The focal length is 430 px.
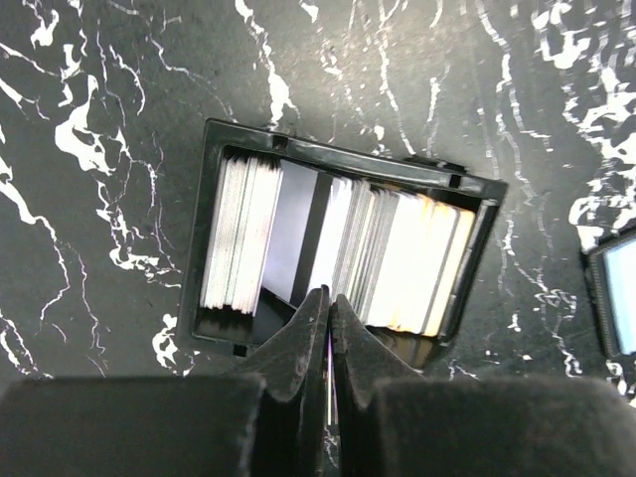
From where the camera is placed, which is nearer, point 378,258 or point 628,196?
point 378,258

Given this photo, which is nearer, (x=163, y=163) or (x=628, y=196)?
(x=163, y=163)

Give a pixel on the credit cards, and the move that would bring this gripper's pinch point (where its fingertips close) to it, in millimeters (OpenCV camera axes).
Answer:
[399, 258], offset (46, -7, 110)

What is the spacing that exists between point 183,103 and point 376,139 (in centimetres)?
12.3

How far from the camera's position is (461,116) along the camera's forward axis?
11.07 inches

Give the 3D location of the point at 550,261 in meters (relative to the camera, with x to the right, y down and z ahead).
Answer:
(0.176, 0.018, 0.317)

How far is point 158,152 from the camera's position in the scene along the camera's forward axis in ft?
0.901

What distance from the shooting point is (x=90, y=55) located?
0.840ft

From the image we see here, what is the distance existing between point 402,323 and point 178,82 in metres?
0.203

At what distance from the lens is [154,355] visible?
0.315 meters

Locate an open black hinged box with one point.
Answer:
[349, 160]

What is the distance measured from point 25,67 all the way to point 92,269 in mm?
128

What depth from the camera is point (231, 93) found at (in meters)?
0.268

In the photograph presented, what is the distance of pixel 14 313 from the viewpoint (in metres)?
0.299

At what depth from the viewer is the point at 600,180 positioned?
0.301m

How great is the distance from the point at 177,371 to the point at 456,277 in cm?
21.2

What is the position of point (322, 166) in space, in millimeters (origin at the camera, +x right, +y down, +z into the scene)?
(2, -35, 213)

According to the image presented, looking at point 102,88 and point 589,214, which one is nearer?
point 102,88

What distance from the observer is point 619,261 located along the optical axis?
310 mm
